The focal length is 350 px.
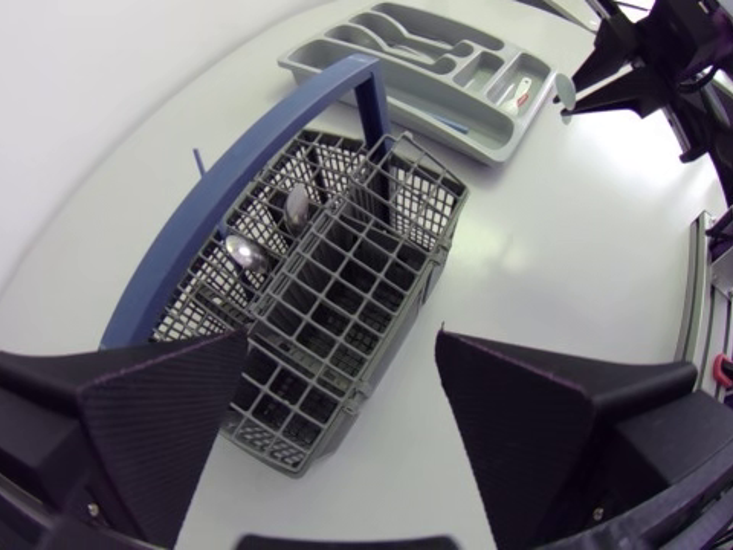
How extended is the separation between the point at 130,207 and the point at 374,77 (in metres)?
0.42

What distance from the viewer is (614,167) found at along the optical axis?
37.7cm

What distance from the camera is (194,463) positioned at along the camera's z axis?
2.76 inches

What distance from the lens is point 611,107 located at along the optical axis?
176mm

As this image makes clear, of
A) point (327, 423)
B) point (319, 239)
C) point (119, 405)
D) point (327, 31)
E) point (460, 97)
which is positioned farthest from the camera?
point (327, 31)

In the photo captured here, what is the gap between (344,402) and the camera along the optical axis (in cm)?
17.5

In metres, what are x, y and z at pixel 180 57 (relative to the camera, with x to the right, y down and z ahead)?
(-0.352, -0.412, 0.495)

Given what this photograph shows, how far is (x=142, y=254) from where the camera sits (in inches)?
14.63

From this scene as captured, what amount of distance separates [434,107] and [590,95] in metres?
0.28

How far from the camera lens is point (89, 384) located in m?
0.04

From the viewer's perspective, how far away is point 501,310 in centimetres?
31.4

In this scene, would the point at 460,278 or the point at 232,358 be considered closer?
the point at 232,358

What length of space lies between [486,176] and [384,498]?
1.165 ft

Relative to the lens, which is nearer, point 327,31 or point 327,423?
point 327,423

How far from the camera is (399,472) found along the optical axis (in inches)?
10.28

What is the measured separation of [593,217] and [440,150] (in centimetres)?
20.9

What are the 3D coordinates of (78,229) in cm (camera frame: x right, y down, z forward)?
(-45.1, -6.2, 40.2)

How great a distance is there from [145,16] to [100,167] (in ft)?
0.94

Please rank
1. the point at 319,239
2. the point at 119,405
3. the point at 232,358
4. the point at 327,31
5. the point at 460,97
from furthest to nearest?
the point at 327,31, the point at 460,97, the point at 319,239, the point at 232,358, the point at 119,405

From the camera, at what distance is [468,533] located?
23.0 cm

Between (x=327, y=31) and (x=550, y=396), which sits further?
(x=327, y=31)

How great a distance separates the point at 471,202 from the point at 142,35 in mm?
604

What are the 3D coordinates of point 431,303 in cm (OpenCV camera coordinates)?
(6.1, 2.7, 32.3)
